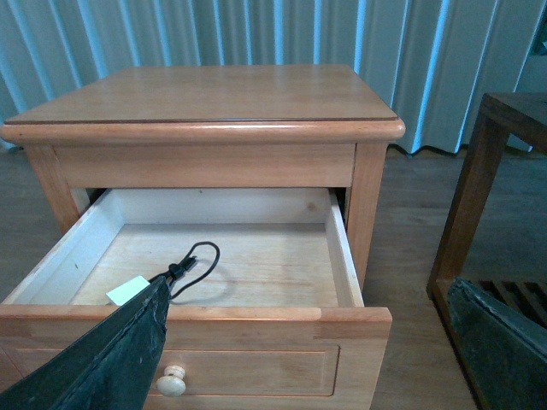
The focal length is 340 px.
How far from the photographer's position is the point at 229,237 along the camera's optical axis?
1.725 ft

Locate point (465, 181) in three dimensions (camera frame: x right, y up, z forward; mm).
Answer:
(379, 55, 670)

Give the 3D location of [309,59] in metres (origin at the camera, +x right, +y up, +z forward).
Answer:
(0.160, 0.668, 1.512)

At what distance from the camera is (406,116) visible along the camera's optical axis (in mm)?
1598

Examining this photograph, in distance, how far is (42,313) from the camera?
28.0cm

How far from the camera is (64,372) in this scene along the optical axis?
62mm

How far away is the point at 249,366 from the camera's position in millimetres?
300

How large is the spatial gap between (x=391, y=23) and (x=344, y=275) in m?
1.376

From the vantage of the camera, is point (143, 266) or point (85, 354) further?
point (143, 266)

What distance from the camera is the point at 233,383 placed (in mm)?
313

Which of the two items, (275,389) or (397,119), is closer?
(275,389)

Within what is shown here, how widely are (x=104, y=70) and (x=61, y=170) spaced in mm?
1331

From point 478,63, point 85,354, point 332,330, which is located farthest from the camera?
point 478,63

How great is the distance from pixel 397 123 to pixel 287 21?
124.8 cm

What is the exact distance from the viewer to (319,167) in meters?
0.441

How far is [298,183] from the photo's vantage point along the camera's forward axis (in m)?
0.456

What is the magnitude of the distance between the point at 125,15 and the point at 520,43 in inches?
62.72
